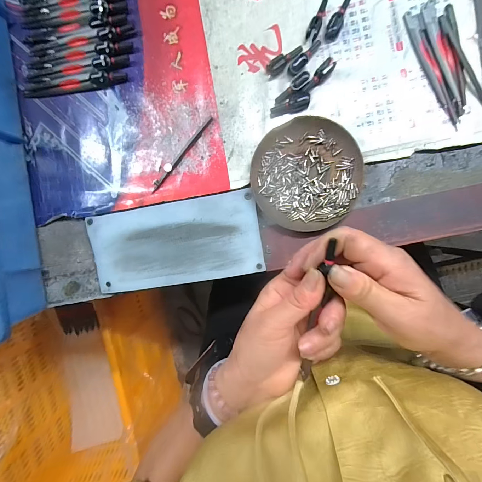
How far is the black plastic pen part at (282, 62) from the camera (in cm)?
30.0
